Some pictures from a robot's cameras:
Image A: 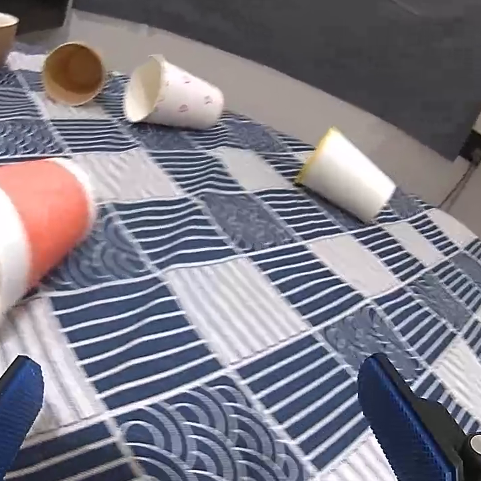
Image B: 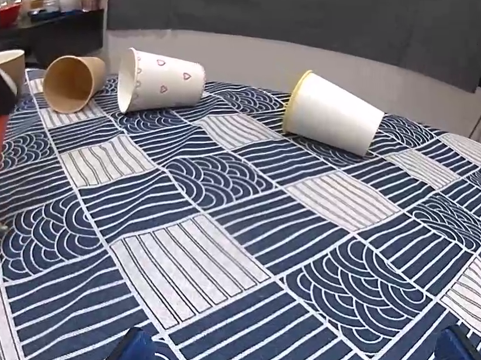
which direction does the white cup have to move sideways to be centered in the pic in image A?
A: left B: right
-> B
